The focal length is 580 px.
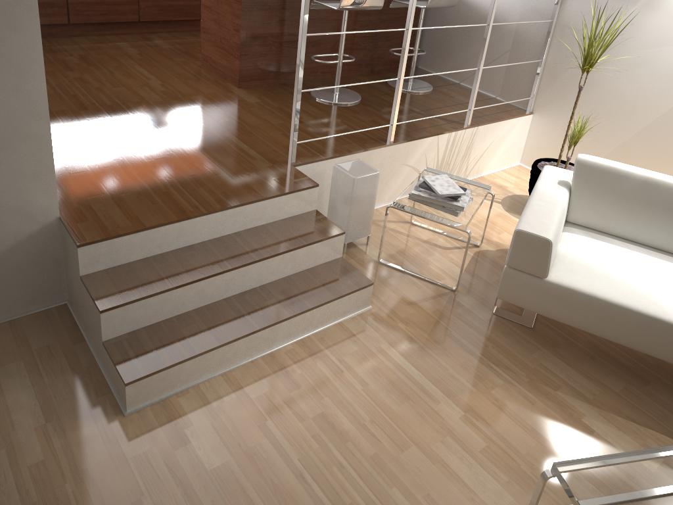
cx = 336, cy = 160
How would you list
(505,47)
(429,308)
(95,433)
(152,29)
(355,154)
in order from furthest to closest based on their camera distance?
(152,29) > (505,47) > (355,154) > (429,308) > (95,433)

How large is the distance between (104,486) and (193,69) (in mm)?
3271

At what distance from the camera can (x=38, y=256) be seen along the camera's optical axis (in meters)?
2.48

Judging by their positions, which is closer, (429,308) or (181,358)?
(181,358)

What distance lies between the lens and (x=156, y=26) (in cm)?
549

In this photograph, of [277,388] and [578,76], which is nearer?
[277,388]

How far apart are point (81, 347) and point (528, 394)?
1.89 meters

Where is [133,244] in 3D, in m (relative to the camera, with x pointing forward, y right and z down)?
(2.46, -0.87, 0.36)

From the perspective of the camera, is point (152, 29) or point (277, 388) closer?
point (277, 388)

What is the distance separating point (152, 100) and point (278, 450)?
8.22 feet

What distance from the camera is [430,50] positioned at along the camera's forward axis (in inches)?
208

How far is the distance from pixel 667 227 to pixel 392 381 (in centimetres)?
159

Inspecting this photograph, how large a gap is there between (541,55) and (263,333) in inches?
122

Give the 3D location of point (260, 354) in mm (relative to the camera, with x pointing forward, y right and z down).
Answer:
(2472, -326, 834)

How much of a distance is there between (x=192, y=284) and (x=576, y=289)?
1.66m

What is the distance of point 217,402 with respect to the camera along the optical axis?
2.23 meters

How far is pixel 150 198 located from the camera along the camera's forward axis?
8.83 ft

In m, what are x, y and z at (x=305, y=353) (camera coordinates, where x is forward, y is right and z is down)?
(2.52, -0.14, 0.84)

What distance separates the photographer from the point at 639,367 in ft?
8.79

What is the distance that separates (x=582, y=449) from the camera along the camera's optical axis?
2.22 m

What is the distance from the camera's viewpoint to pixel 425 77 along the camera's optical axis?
5.15m

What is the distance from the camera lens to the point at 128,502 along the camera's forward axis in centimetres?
184

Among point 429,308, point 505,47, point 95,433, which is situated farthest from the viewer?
point 505,47
